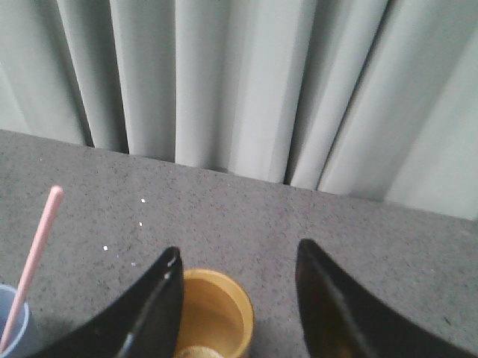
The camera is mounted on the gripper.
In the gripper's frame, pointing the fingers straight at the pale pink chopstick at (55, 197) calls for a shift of 12.1cm left and 3.0cm down.
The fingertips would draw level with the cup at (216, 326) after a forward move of 15.1cm.
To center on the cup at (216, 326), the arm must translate left.
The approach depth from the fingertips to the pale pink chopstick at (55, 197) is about 12.0cm.
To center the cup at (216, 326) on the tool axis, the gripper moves 2.1cm left and 16.5cm down.
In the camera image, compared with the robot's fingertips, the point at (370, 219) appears higher.
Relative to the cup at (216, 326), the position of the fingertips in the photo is higher.
